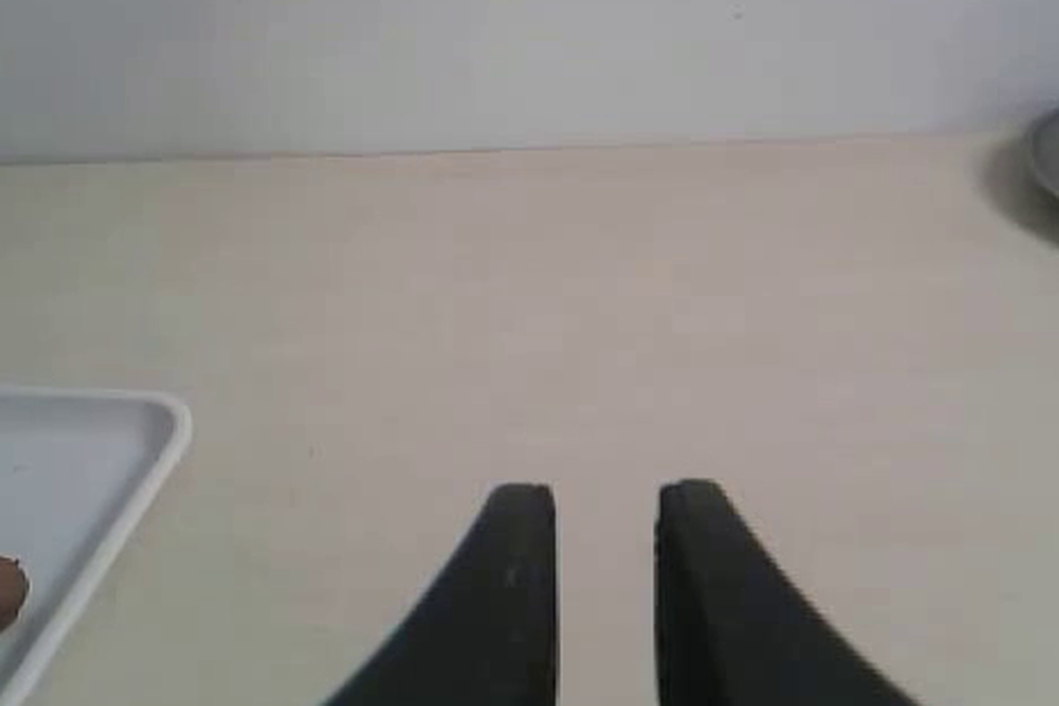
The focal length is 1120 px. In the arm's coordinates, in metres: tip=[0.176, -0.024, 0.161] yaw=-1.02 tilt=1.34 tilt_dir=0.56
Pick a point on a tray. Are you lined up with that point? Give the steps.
Tray: at (35, 477)
Spot straight below the gripper: below the image
Offset right in the image ≈ -0.215 m
Offset up in the image ≈ 0.229 m
Image right, in the arm's axes = (cos(yaw), sin(yaw)) = (cos(-1.02), sin(-1.02)) = (0.523, -0.852)
Image up, in the arm's axes = (-sin(yaw), cos(yaw)) = (0.852, 0.523)
Move = offset right * image right + offset up * image up = -0.215 * (0.523, -0.852) + 0.229 * (0.852, 0.523) = (0.083, 0.303) m
Goal = tip + move = (0.176, -0.024) + (0.083, 0.303) = (0.259, 0.279) m
Distance to move = sqrt(0.083^2 + 0.303^2) = 0.314 m
Lined up (within 0.02 m)? 0.314 >= 0.02, so no
